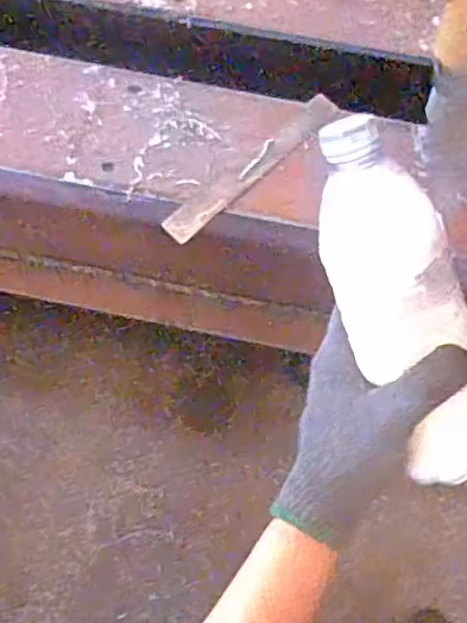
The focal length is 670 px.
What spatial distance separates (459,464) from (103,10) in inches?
25.00

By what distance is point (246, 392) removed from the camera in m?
0.748

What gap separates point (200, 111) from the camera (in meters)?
0.716

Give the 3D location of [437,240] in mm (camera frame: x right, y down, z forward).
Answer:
(115, -40, 367)

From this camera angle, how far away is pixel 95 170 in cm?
70.2

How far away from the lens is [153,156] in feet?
2.303

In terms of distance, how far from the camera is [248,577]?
40.1cm

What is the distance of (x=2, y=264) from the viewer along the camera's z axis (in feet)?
2.176

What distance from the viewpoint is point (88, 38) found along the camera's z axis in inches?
29.77

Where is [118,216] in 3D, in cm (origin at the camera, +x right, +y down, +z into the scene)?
(-11.5, -9.8, 69.8)

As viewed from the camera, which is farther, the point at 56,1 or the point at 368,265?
the point at 56,1

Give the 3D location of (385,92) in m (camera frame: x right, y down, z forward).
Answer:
(0.163, -0.235, 0.702)

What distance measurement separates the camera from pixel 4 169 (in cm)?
69.6

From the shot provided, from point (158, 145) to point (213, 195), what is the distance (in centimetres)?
8.3

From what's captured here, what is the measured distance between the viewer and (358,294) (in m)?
0.385

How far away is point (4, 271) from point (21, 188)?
3.46 inches

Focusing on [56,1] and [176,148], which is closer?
[176,148]

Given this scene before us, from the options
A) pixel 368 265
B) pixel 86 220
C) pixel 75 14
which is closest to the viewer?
pixel 368 265

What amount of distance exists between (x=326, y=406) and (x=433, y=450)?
0.234ft

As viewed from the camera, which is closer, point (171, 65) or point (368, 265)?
point (368, 265)

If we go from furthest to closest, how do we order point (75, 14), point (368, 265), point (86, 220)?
point (75, 14) > point (86, 220) > point (368, 265)

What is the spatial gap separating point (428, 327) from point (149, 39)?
0.525m

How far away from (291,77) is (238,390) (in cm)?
34.6
